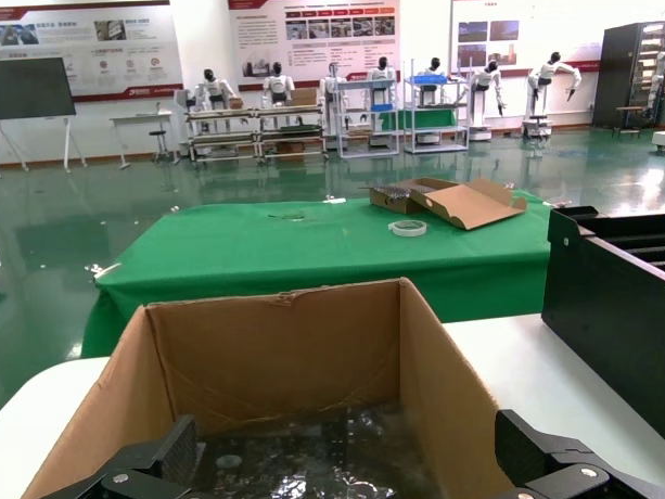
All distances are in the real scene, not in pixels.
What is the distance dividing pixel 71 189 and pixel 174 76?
226.0 centimetres

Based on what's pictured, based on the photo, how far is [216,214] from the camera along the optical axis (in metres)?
1.306

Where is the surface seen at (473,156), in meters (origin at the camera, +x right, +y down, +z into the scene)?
(2.000, -1.315, 6.016)

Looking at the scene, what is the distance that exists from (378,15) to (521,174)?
373.7cm

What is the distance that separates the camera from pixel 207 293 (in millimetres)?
869

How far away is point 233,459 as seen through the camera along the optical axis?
0.382 meters

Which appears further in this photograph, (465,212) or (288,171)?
(288,171)

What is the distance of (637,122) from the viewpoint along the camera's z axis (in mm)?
6173

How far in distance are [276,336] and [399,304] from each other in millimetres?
120

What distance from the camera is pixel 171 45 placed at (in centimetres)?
620.5

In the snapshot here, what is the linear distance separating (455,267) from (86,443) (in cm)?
76.0

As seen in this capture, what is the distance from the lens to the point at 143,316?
36.5 cm

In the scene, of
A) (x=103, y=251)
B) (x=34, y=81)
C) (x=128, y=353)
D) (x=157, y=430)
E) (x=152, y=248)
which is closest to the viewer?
(x=128, y=353)

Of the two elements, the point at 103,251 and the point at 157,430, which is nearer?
the point at 157,430

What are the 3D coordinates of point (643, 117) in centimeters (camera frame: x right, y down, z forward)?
(450.9, -190.9, 608.9)

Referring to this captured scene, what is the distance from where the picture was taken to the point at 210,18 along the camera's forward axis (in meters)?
6.225

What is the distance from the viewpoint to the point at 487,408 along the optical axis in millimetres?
244

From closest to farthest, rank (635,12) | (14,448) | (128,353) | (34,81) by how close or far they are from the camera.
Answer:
1. (128,353)
2. (14,448)
3. (34,81)
4. (635,12)

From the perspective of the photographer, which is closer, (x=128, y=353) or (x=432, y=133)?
(x=128, y=353)

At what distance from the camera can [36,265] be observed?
10.632 feet

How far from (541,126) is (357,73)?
3075 millimetres

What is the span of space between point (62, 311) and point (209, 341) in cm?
264.4

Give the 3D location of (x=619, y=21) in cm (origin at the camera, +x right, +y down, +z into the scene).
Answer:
(442.8, -351.7, 646.7)
